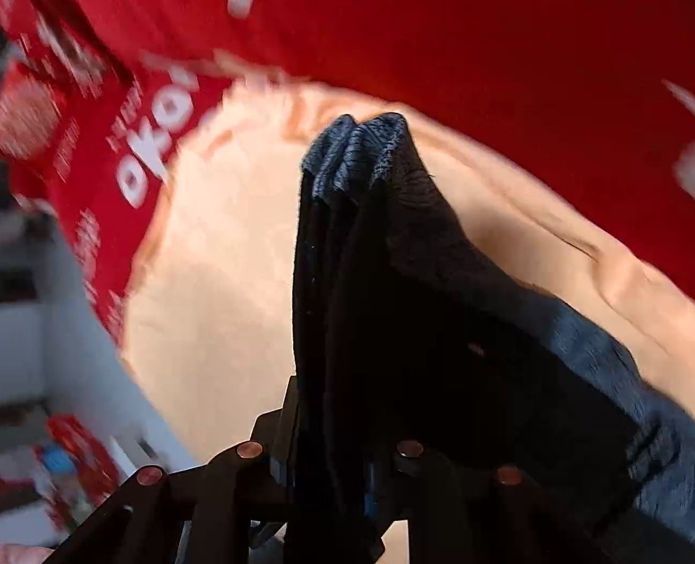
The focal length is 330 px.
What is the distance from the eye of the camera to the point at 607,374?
6.32 inches

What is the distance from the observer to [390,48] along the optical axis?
0.172 meters

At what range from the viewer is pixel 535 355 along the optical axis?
0.183m

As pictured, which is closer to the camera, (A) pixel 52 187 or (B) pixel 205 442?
(B) pixel 205 442

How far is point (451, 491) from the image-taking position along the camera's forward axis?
6.0cm

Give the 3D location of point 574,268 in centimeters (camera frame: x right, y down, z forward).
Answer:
(16.6, -1.3, 20.2)

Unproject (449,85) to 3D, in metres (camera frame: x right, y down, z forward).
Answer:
(0.067, -0.127, 0.181)

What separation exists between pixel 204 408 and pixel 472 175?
1.143 ft

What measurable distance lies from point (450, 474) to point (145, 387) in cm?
47.3

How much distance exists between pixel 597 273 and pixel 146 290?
47.6 cm

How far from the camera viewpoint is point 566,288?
0.671ft

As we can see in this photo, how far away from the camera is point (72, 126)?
25.58 inches

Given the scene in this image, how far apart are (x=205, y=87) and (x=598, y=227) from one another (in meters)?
0.439

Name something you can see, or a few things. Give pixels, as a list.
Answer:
- red box (72, 453)

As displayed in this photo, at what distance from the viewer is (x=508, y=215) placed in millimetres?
216

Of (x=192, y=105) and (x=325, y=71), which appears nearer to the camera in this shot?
(x=325, y=71)

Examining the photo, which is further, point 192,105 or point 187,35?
point 192,105

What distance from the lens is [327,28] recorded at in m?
0.175
